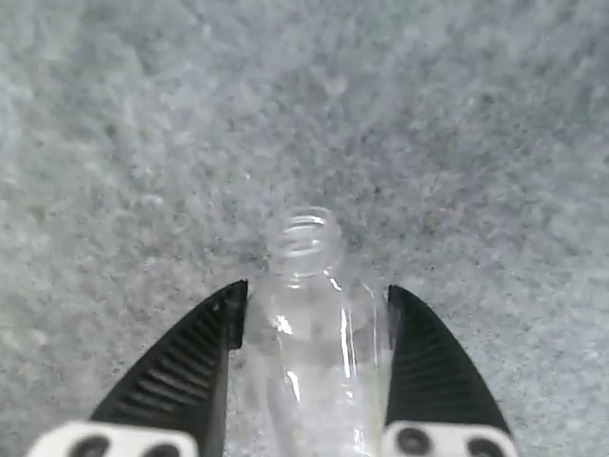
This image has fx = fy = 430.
[request] Of point (18, 364) and point (564, 163), which sits deeper in the scene?
[reply] point (18, 364)
[request] What's the distance to point (130, 137) from the camera position (centimeters)? Number only.
[reply] 12.3
[request] Quick check: how far is point (136, 242) from point (145, 276) (centimeters)? Number only.
[reply] 1.3
[request] I'd like the distance from the camera to point (145, 276). Report lengths in centimeters. Number only.
[reply] 14.2
[request] From where this photo was taken, how far away is point (136, 242) (centimeters)? Number only.
[reply] 13.7
[request] Not the pixel distance, the real one: how far is point (564, 163) from point (147, 301) (centimeters)? Number only.
[reply] 13.6
